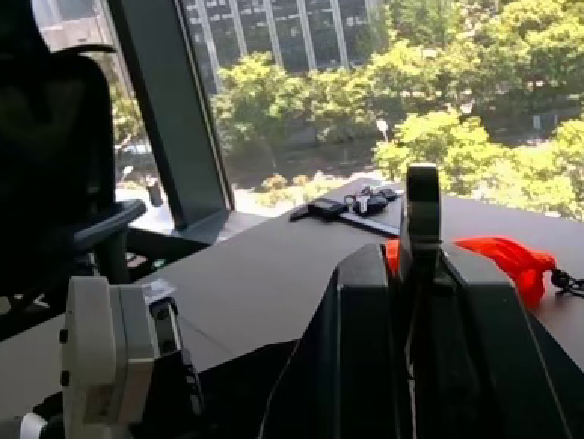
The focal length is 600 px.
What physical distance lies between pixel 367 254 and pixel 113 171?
1.009 m

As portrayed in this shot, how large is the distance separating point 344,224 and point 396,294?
70.0 cm

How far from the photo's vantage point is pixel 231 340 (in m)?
0.547

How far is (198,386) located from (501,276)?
0.634ft

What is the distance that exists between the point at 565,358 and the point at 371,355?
0.022 m

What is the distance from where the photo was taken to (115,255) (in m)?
1.011

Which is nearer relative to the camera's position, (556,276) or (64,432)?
(64,432)

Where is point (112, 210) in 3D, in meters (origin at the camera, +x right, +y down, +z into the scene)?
(-0.292, -0.013, 1.020)

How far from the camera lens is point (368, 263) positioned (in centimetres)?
8.3

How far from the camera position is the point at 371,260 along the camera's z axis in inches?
3.30

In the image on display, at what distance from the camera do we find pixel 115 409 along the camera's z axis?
0.227m

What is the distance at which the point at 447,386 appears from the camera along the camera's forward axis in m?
0.066

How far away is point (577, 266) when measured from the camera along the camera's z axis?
0.547 meters

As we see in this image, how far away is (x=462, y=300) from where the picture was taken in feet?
0.241

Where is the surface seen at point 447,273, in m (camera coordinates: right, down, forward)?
(0.021, 0.008, 0.080)

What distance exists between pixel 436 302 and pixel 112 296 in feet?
0.603

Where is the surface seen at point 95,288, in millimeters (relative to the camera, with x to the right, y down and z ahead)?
(-75, 27, 239)

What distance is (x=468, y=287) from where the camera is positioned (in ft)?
0.245

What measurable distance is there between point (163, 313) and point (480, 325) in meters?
0.189
